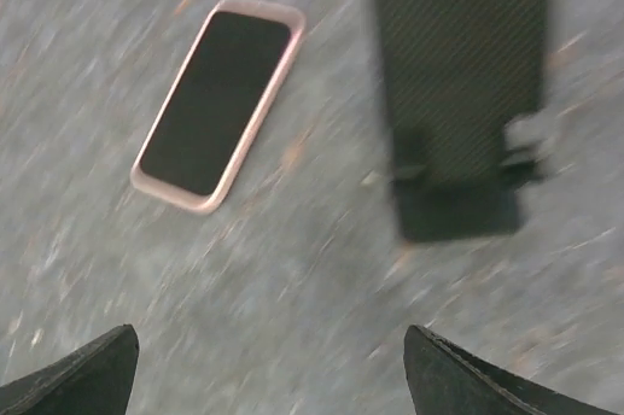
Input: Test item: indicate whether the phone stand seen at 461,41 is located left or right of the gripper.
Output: right
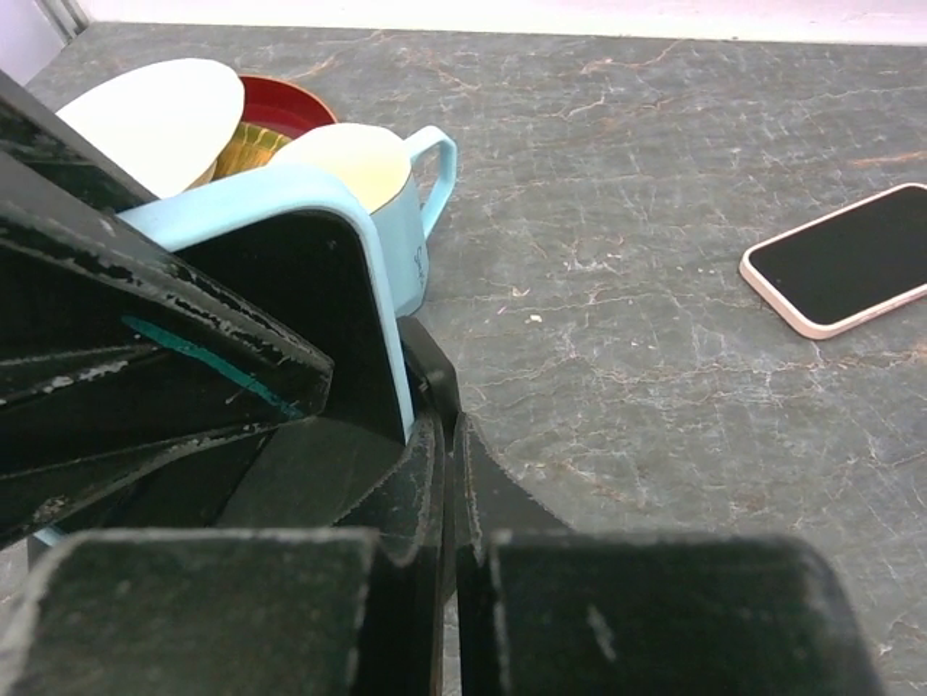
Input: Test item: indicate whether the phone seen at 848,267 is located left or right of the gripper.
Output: right
